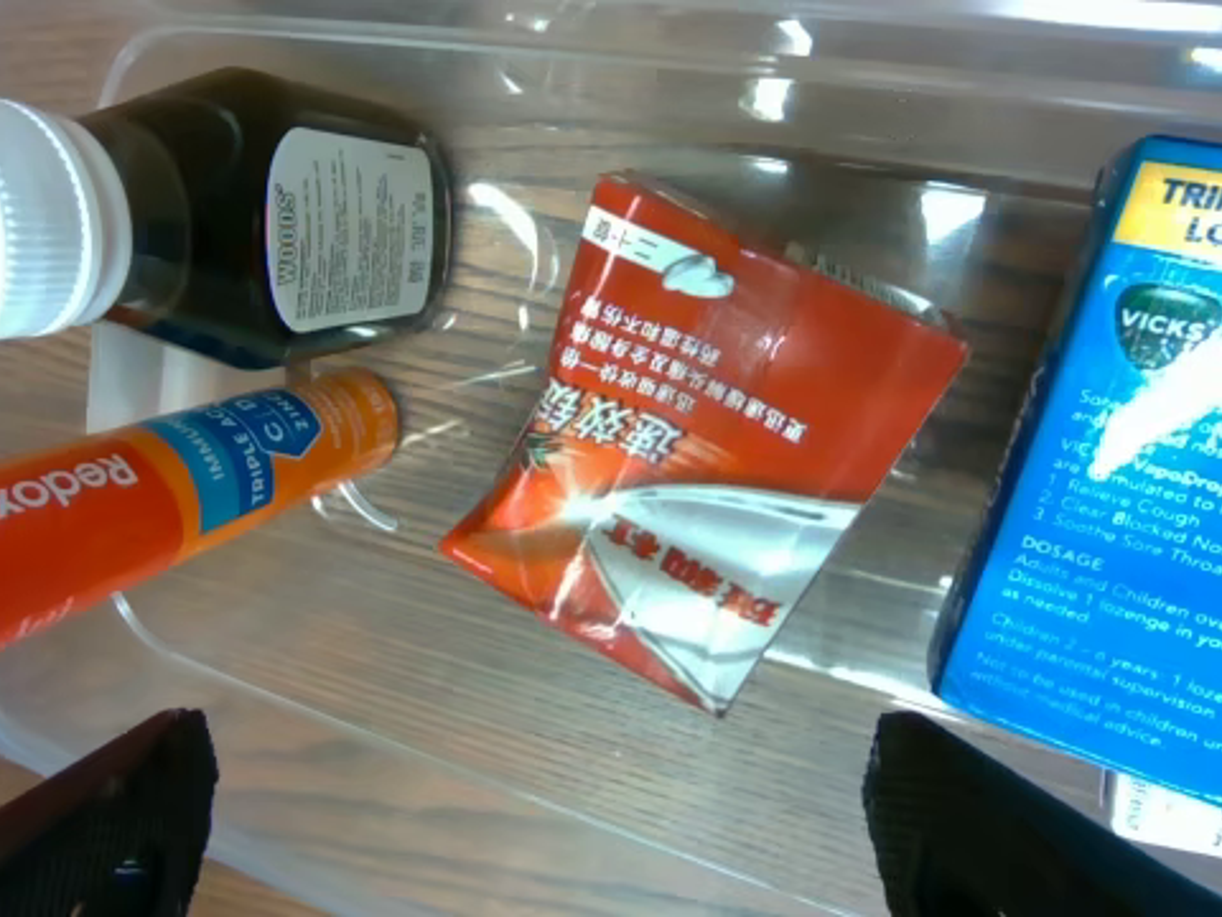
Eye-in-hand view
If the photo were rotated 180 degrees, would the red sachet seen at (x=714, y=472) be to the left or right of the orange Redoxon tube?
Answer:
Left.
If the camera swivels sideways, in which direction, left or right, does the orange Redoxon tube get centred before it is lost?
Answer:
Left.
